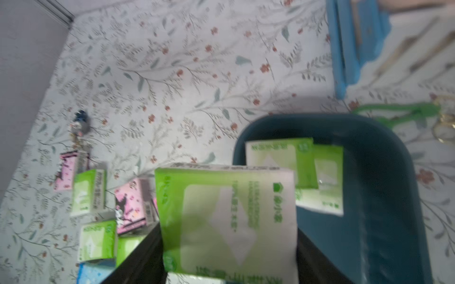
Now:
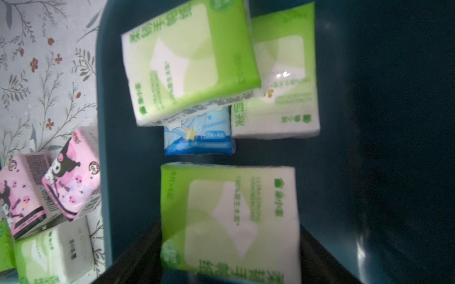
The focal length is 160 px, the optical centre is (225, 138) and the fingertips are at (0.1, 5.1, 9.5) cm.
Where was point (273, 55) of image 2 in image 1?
[320, 167]
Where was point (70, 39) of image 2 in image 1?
[181, 110]
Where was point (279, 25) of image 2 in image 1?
[324, 153]
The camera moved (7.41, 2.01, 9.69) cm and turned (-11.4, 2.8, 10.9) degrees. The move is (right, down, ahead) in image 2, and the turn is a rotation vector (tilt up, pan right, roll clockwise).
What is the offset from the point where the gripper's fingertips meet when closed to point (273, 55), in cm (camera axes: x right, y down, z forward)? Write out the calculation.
Match in image 1: (320, 167)
Lens distortion: small, but non-square pixels can throw off triangulation
Depth ~ 9.3 cm
Right of the camera ~ 2.8 cm
Down from the camera ~ -4.6 cm
Offset = (right, down, depth) - fingertips = (2.8, -4.6, 9.3) - (0.1, 5.1, 9.5) = (2.7, -9.7, -0.2) cm
Between the fingers? no
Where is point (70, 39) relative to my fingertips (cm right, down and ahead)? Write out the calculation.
Match in image 1: (181, 110)
Lens distortion: small
Corrected for the turn = (181, 110) rotated by (11.4, -2.8, -10.9) degrees = (162, 85)
Parallax in x = 162 - 70 = 92 px
Pixels from centre = 162 - 225 = -63 px
Depth = (focal length * move right - pixels from centre * move ahead) / parallax = (160 * 7.41 - (-63) * 9.69) / 92 = (1185.6 - (-610.47)) / 92 = 1796.07 / 92 = 19.5 cm
Right of the camera ~ -19.0 cm
Down from the camera ~ -11.4 cm
Offset = (right, down, depth) - fingertips = (-19.0, -11.4, 19.5) - (0.1, 5.1, 9.5) = (-19.1, -16.5, 10.0) cm
Between the fingers? no
